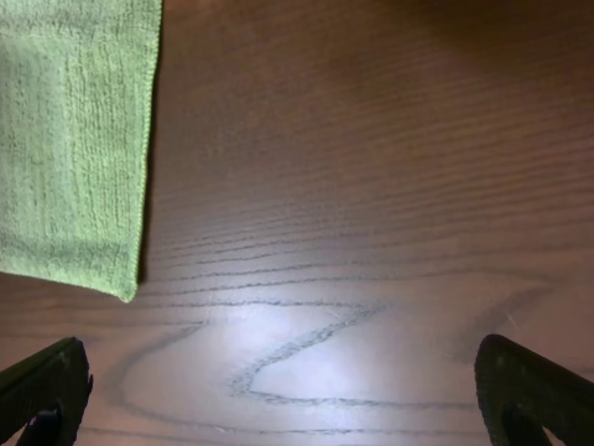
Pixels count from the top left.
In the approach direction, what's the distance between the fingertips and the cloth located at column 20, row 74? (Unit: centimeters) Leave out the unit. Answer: 18.4
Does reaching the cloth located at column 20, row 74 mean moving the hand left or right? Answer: left
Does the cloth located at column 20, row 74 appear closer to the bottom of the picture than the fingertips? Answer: no
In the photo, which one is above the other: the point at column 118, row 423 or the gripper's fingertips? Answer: the gripper's fingertips
